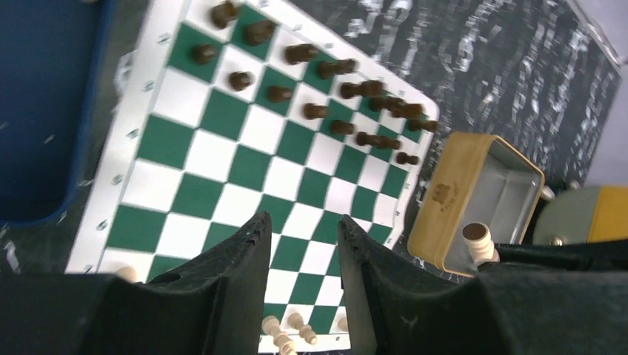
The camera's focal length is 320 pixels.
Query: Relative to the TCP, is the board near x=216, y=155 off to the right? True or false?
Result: false
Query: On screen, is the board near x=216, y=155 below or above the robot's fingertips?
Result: above
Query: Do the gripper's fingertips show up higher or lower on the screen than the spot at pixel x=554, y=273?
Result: higher
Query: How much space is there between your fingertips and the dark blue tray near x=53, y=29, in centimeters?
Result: 20.4 centimeters
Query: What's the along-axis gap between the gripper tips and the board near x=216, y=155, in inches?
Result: 4.3 inches
